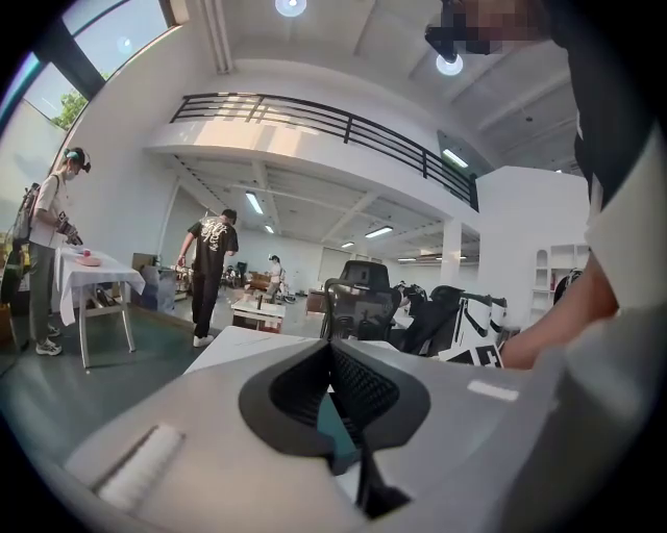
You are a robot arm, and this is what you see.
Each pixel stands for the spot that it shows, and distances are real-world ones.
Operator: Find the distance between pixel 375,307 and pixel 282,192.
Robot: 3.36 metres
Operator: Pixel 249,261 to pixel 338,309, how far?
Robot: 4.80 metres
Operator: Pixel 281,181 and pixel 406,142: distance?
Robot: 2.59 metres
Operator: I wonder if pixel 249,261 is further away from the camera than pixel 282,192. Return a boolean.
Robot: True
